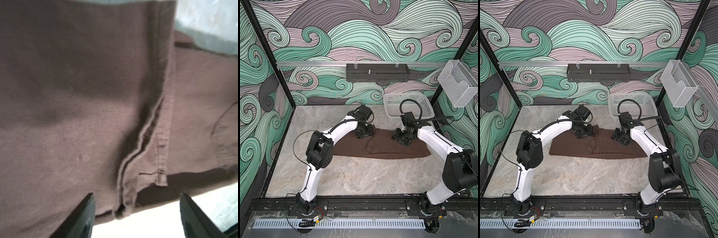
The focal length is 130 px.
In the camera picture, the vertical way to aim at the cloth at (53, 103) is up.
Ignoring sideways offset, the cloth at (53, 103) is ahead of the fingertips along the tool axis by 64 mm.
The left-right offset of the cloth at (53, 103) with respect to the end effector is 81 mm left.
